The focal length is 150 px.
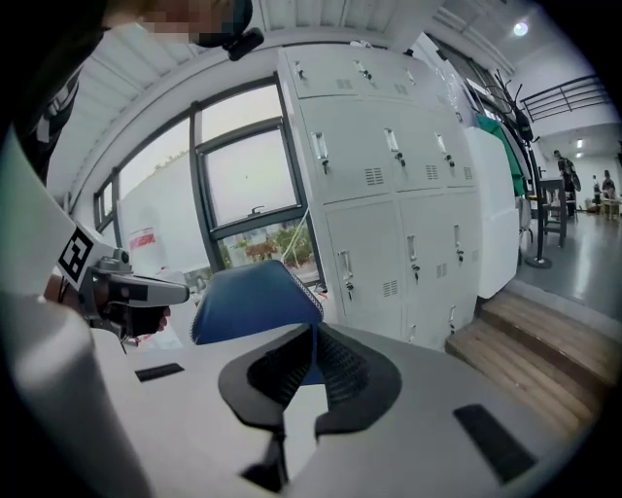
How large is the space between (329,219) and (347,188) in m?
0.131

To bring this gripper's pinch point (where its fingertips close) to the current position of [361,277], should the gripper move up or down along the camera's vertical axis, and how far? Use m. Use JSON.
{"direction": "down", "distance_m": 0.052}

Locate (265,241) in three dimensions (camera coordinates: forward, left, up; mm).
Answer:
(1289, 431, 82)

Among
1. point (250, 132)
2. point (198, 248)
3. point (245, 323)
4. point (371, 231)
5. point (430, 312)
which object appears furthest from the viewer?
point (198, 248)

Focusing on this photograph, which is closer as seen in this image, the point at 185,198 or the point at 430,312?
the point at 430,312

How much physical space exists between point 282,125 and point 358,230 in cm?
124.7

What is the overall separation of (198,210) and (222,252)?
1.475 feet

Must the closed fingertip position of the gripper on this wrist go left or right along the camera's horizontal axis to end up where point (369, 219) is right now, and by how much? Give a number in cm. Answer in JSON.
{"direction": "right", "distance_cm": 21.5}

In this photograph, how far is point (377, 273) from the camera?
0.553 metres

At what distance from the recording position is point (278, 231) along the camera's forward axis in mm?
1277

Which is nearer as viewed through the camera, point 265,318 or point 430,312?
point 265,318

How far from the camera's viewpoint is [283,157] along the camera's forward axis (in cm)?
114.2

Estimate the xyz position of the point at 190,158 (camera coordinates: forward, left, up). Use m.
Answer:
(1.031, 1.182, 0.895)

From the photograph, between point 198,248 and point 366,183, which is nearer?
point 366,183

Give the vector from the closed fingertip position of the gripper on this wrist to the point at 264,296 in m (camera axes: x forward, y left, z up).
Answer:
(0.368, 0.159, -0.101)

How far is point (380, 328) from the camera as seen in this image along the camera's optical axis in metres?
0.598

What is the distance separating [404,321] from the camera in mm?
600

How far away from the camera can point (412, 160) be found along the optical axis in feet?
1.590

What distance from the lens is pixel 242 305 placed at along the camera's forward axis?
0.462 metres

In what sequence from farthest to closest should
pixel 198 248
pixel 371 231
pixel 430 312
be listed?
pixel 198 248 > pixel 430 312 > pixel 371 231

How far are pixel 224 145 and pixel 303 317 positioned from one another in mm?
1584

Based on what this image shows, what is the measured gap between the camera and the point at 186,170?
1.096 m

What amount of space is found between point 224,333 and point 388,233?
0.706 m

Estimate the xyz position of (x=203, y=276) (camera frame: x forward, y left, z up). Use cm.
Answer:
(128.6, 112.2, -26.5)

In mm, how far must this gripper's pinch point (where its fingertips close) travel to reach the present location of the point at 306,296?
369

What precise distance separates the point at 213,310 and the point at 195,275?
3.970 ft

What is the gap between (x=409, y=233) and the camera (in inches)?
21.00
